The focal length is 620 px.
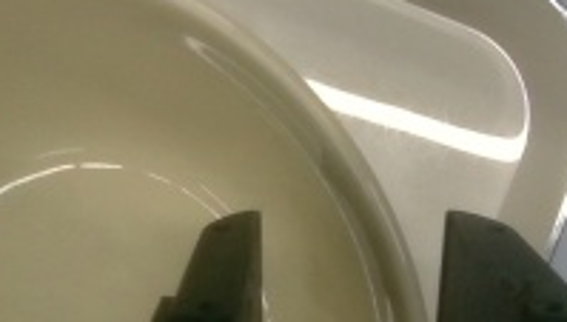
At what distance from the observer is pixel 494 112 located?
0.476 ft

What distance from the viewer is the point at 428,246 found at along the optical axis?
0.15 meters

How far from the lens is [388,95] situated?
14.6 cm

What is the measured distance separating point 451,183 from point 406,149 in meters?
0.01

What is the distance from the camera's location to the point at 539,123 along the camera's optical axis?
0.474ft

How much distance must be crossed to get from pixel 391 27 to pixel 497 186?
0.04 metres

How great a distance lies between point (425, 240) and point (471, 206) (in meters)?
0.01

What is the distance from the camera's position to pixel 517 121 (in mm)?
145

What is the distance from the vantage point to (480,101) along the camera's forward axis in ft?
0.48

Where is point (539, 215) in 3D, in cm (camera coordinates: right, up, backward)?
(6.1, -1.3, -14.4)

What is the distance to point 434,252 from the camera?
0.15 meters

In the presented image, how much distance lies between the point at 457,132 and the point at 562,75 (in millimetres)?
27

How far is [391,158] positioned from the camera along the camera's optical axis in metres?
0.15

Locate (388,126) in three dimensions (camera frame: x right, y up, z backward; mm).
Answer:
(25, 8, -146)

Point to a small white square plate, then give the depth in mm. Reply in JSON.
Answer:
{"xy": [431, 61], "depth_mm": 145}
